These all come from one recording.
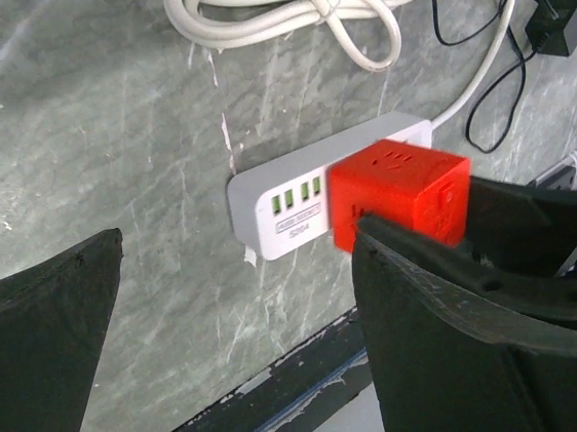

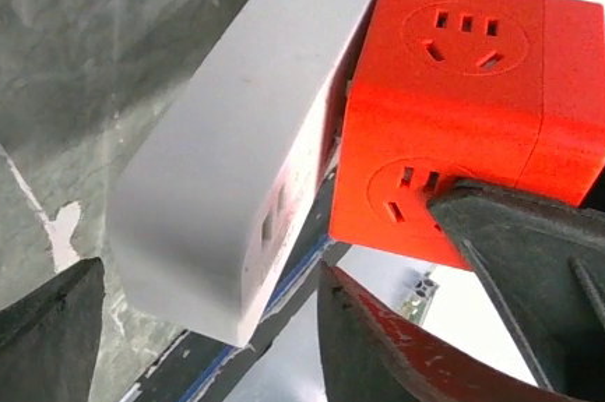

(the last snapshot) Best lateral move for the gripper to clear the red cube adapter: left.
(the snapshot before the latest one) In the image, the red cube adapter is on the right.
